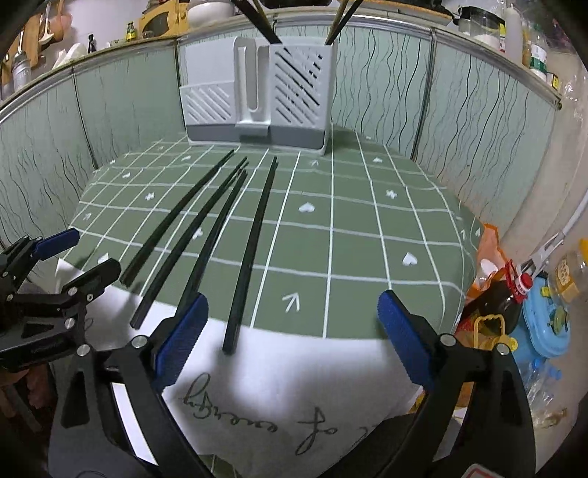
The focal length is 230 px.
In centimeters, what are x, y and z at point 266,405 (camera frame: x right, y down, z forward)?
(-1.4, 9.4, 9.9)

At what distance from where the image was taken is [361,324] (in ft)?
0.454

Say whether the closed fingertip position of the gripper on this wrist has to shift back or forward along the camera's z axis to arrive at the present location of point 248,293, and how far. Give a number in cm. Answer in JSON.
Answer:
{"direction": "forward", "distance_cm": 2.6}

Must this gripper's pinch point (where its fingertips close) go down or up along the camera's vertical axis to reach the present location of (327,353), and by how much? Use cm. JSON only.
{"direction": "down", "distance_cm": 3.6}

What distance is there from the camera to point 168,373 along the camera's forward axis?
0.063 metres

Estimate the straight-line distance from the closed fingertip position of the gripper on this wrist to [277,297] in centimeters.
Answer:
2.9

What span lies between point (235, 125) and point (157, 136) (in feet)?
2.167

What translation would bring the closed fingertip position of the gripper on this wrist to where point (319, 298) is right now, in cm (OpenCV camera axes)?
(1.8, 0.8, 2.5)

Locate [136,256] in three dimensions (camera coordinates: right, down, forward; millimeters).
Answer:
(-142, 19, 172)

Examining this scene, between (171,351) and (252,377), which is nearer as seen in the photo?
(171,351)

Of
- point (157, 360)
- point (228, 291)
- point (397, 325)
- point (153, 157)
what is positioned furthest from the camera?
point (153, 157)

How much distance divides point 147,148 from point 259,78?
10.14 inches

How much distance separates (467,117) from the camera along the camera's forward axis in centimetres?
38.8

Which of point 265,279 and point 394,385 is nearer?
point 394,385

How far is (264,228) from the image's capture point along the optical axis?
200mm

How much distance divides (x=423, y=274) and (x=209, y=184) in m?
0.243

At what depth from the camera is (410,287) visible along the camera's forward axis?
15.7 centimetres

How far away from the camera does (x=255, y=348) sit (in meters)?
0.127

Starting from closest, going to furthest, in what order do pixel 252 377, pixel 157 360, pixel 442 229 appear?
1. pixel 157 360
2. pixel 252 377
3. pixel 442 229

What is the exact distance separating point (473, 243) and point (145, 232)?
1.386ft

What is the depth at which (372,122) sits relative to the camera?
546mm

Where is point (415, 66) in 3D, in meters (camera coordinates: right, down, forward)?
(0.310, -0.423, 0.385)

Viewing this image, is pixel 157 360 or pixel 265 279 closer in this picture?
pixel 157 360

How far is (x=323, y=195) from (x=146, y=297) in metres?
0.195

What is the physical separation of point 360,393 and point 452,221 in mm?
206

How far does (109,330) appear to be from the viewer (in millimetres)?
121

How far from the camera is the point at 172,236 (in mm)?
192
